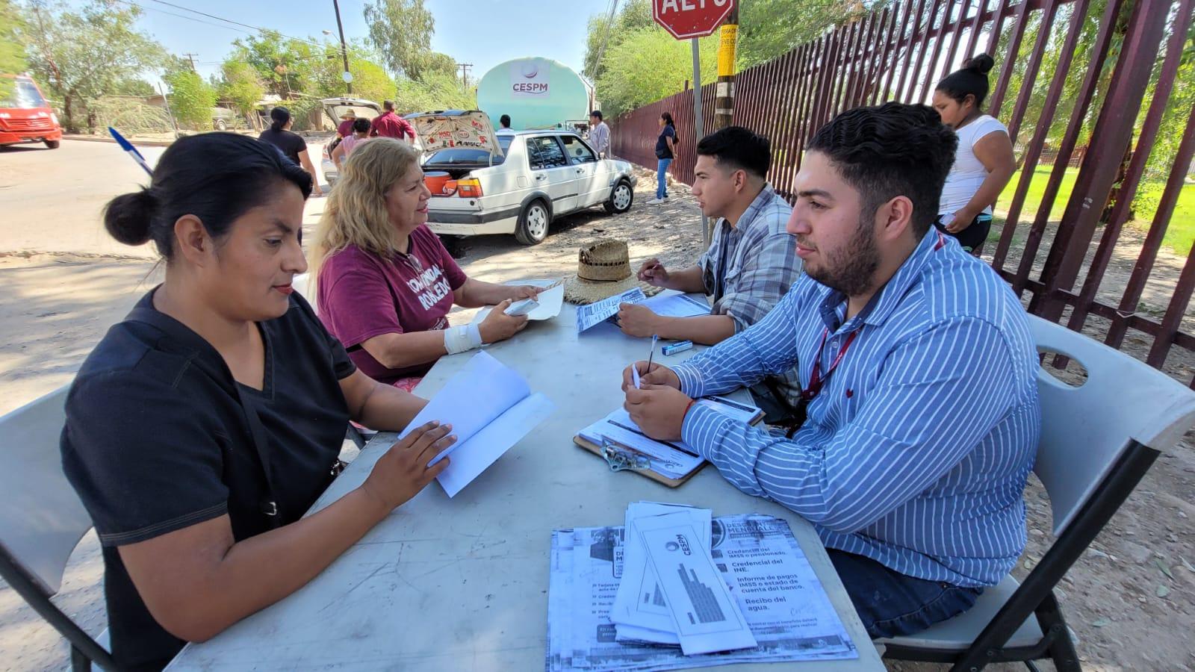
- Distance from camera: which is greater, the man in blue striped shirt at pixel <878, 383> or the stack of paper at pixel <686, 593>? Return JSON.
- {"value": "man in blue striped shirt"}
- In terms of distance to the camera, which is greater: the straw hat on table or the blonde woman in maroon shirt at pixel <397, 272>? Return JSON.
- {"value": "straw hat on table"}
- Judge whether the clipboard at pixel <642, 471> lies more than 60cm away from the camera. Return JSON.
- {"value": true}
- From the camera, how far is point <143, 445> in centimeters? Return JSON.
- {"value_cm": 77.1}
